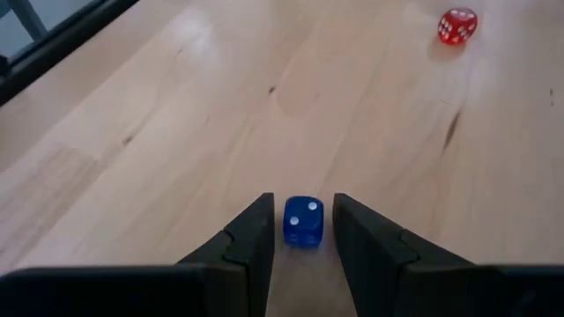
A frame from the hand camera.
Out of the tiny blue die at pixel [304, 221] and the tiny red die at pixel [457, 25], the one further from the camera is the tiny red die.
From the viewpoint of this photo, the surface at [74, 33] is 19.5 centimetres away.
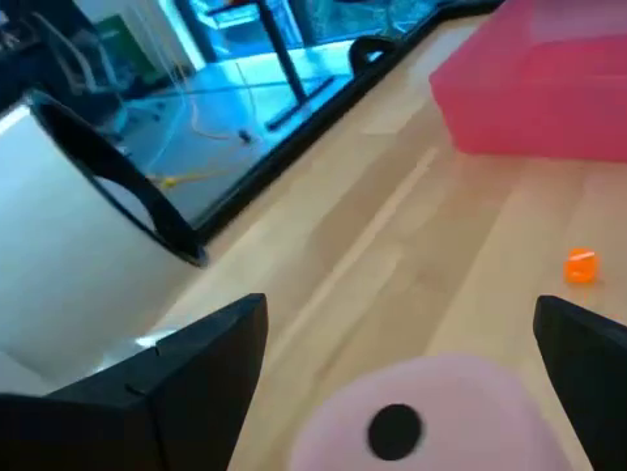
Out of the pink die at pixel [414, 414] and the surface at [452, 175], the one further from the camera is the surface at [452, 175].
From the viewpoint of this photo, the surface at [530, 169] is 29.9 centimetres away.
